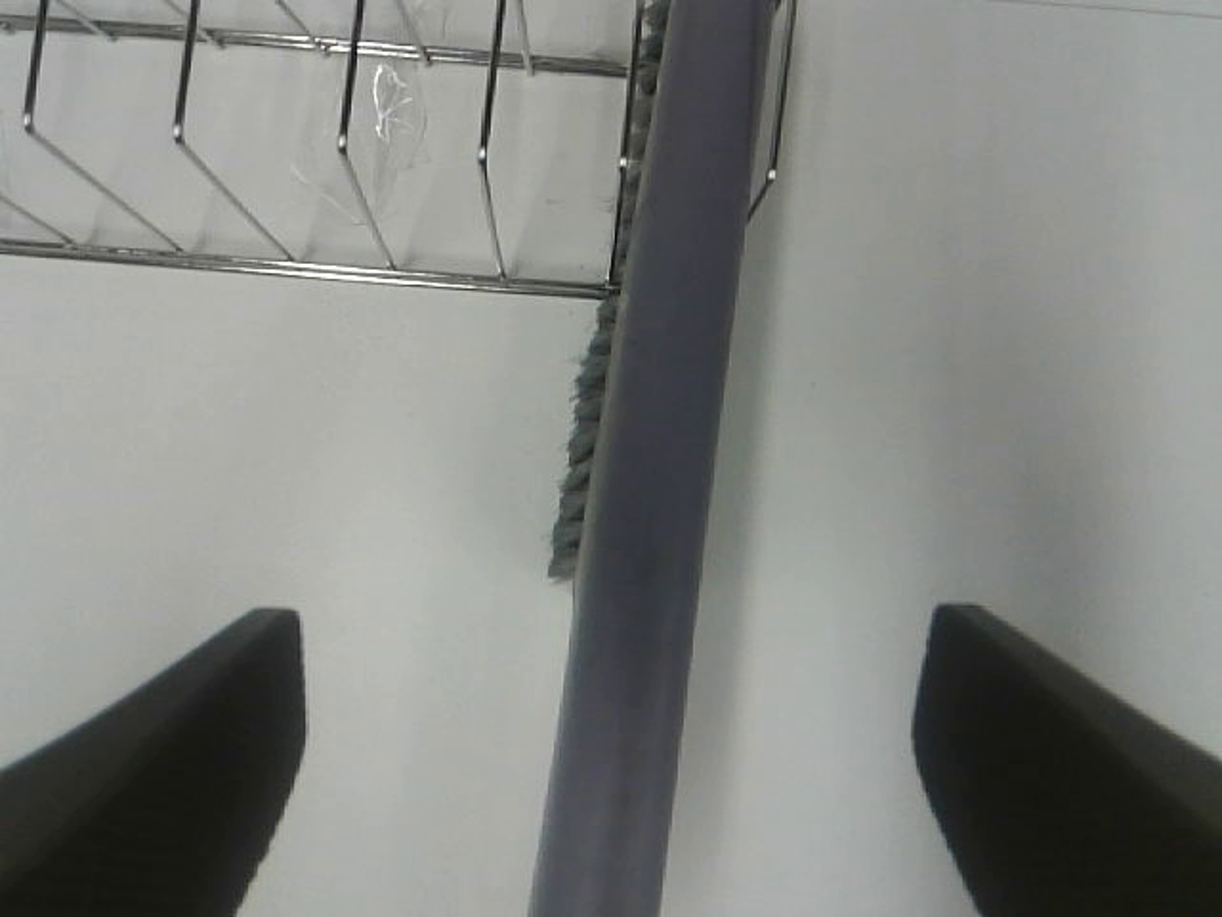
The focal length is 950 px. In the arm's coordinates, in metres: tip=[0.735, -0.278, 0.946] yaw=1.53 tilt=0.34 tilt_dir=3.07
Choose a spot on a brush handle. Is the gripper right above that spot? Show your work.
Brush handle: pixel (638, 574)
Going straight down, the gripper lands at: (592, 534)
Gap right in the picture ~ 0.012 m
Gap up in the picture ~ -0.009 m
Picture right, in the arm's axes = (cos(yaw), sin(yaw)) = (cos(1.53), sin(1.53)) = (0.041, 0.999)
Picture up, in the arm's axes = (-sin(yaw), cos(yaw)) = (-0.999, 0.041)
Move = gap right * picture right + gap up * picture up = 0.012 * (0.041, 0.999) + (-0.009) * (-0.999, 0.041) = (0.009, 0.012) m
New position = tip + move = (0.735, -0.278) + (0.009, 0.012) = (0.744, -0.266) m
Length of the move = sqrt(0.009**2 + 0.012**2) = 0.015 m
Lined up (within 0.02 m)? 0.015 < 0.02, so yes
